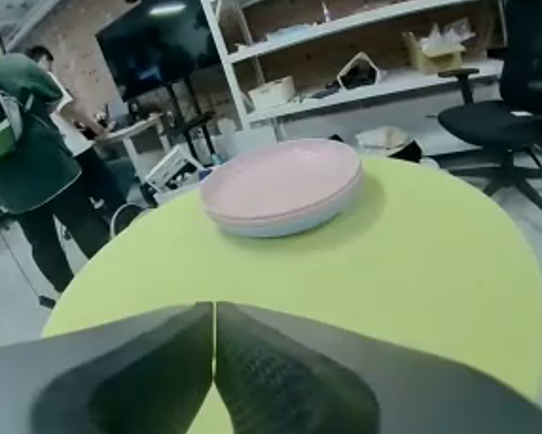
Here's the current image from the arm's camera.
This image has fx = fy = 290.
1. From this vantage point, how far off is the spot at pixel column 131, row 88 (m)? Leave out the unit.
2.17
2. What distance separates the spot at pixel column 264, row 133 from the camera (m)? Leave out the unit.
2.48
3. How far is the spot at pixel column 391, row 95 to the spot at pixel column 436, row 2 (m)? Leave out the unit.
0.90
4. How far is the spot at pixel column 300, row 287 from where the picture was taken (m)? Leave out the unit.
0.31
5. Could you estimate how far the spot at pixel column 391, row 95 is from the camera (m)? Leave out the unit.
2.06
6. how far is it the spot at pixel column 48, row 289 to the spot at pixel column 131, row 88
Use m. Leave out the unit.
1.85
